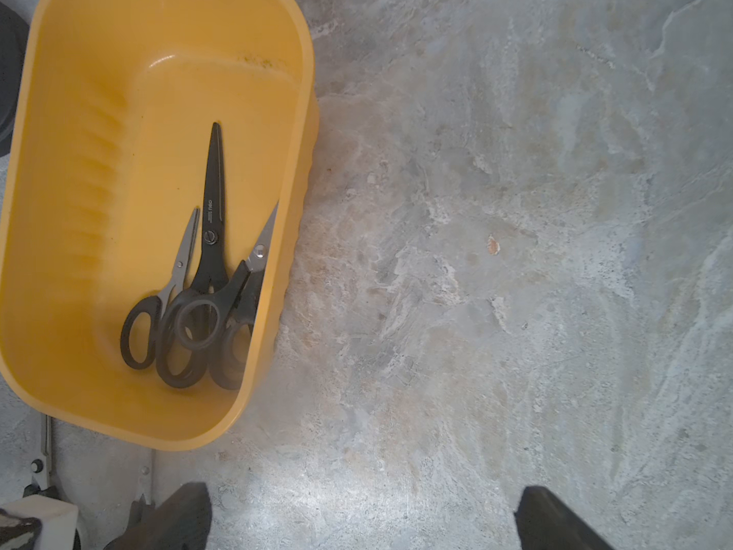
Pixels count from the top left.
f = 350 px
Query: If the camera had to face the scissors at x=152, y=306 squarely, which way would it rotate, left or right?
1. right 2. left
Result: 2. left
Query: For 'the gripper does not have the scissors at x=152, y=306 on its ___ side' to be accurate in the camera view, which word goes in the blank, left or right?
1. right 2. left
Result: 1. right
